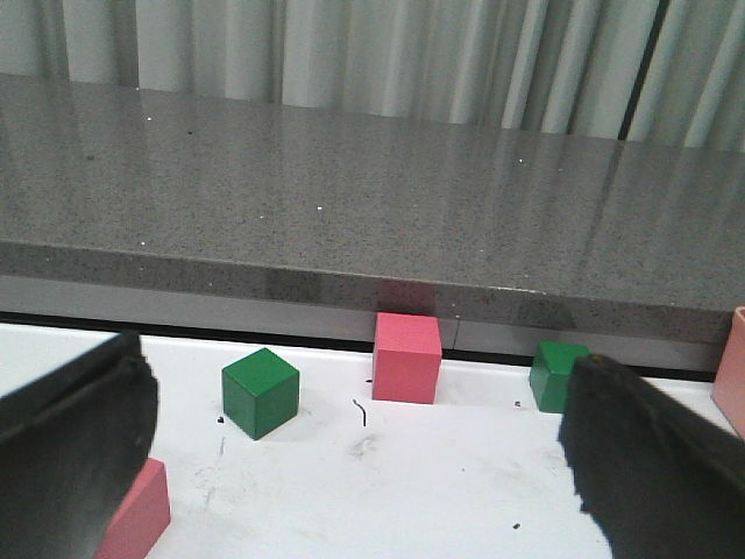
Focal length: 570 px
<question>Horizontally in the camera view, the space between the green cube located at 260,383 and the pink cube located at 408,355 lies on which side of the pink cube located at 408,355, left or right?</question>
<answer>left</answer>
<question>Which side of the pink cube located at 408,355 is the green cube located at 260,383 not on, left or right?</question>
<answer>right</answer>
